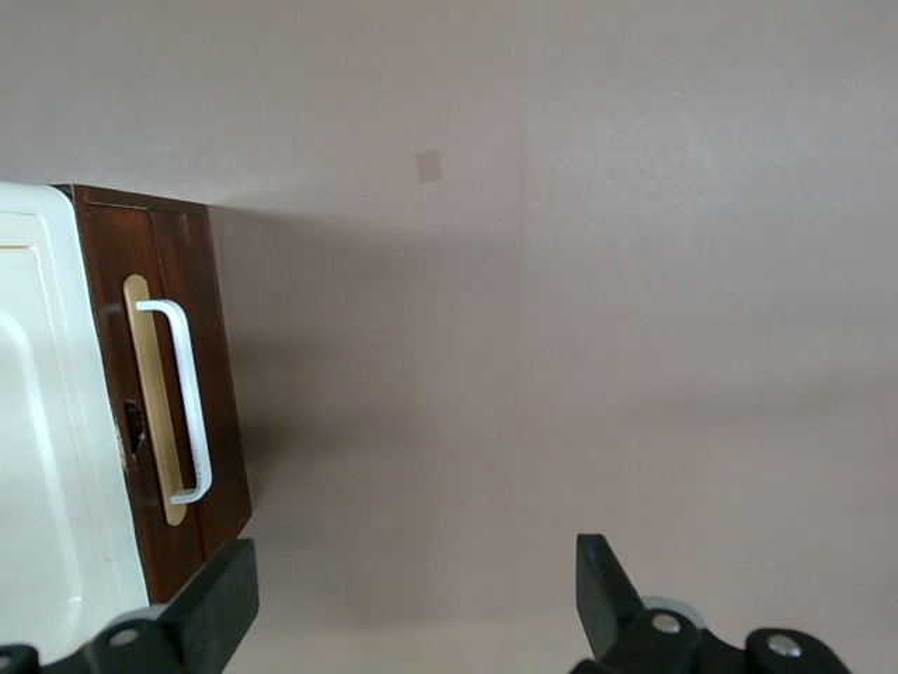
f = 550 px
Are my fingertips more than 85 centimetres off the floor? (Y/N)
N
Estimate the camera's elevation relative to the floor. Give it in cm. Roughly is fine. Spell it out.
fifty-eight centimetres
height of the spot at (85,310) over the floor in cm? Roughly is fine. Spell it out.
twenty-one centimetres
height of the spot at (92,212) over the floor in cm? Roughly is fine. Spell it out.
nineteen centimetres
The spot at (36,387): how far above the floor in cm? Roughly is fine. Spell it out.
twenty-seven centimetres
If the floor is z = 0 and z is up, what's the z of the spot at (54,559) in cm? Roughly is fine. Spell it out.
twenty-eight centimetres
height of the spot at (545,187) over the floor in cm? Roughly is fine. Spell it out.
zero centimetres
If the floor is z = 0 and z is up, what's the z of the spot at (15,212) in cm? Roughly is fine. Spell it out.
twenty-five centimetres
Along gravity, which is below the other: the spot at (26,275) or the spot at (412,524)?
the spot at (412,524)
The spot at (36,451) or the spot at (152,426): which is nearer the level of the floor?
the spot at (152,426)
